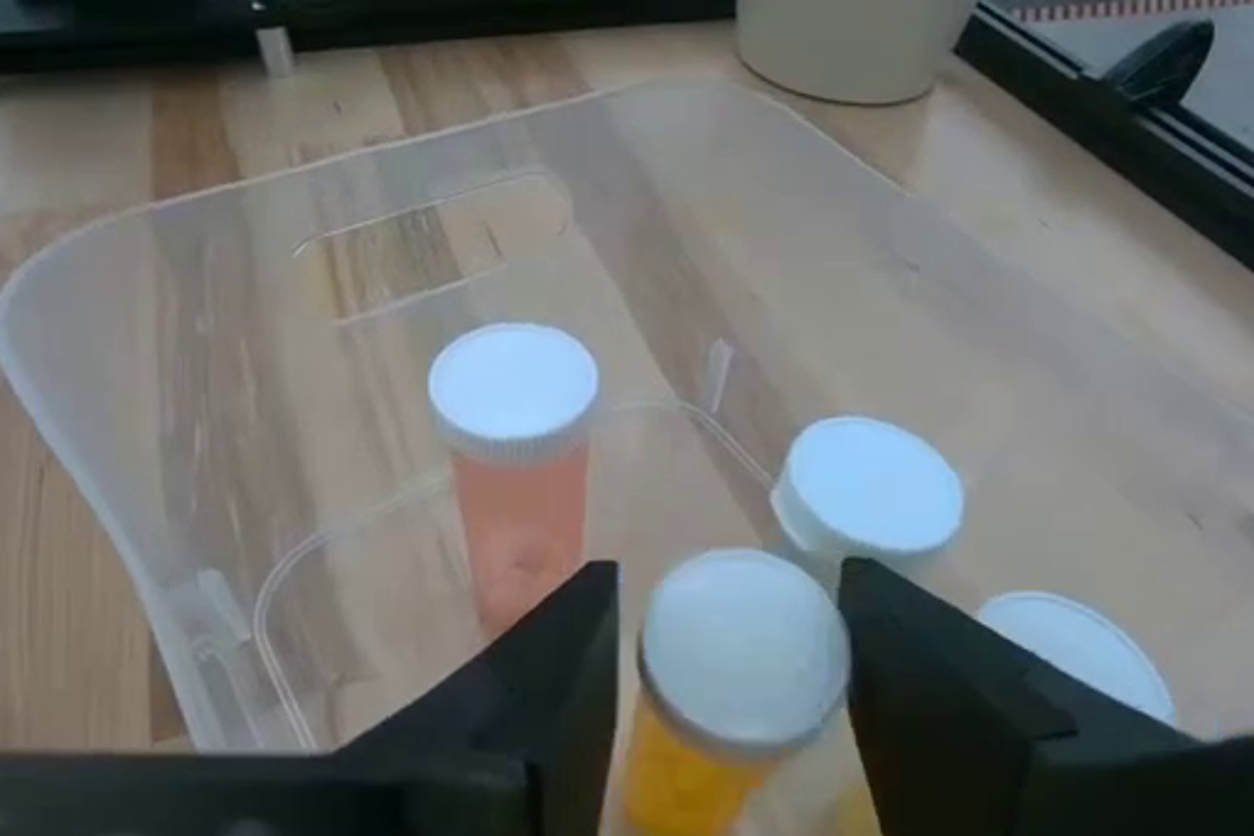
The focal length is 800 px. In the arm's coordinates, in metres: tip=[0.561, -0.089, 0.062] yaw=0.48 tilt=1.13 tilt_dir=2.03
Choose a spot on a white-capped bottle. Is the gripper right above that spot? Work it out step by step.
White-capped bottle: at (741, 689)
Spot straight below the gripper: (704, 583)
Offset right in the image ≈ 0.002 m
Offset up in the image ≈ -0.019 m
Image right, in the arm's axes = (cos(yaw), sin(yaw)) = (cos(0.48), sin(0.48)) = (0.887, 0.462)
Image up, in the arm's axes = (-sin(yaw), cos(yaw)) = (-0.462, 0.887)
Move = offset right × image right + offset up × image up = 0.002 × (0.887, 0.462) + (-0.019) × (-0.462, 0.887) = (0.011, -0.016) m
New position = tip + move = (0.561, -0.089) + (0.011, -0.016) = (0.572, -0.105) m
Length of the move = √(0.011² + (-0.016)²) = 0.019 m
Lined up (within 0.02 m)? 0.019 < 0.02, so yes
